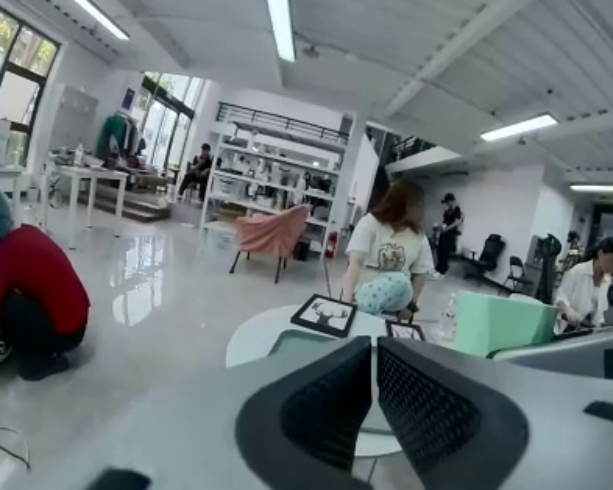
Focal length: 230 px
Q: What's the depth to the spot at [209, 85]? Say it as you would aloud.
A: Four hundred ninety-five centimetres
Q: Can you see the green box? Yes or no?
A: Yes
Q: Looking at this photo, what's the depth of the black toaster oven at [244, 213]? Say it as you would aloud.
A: Not found
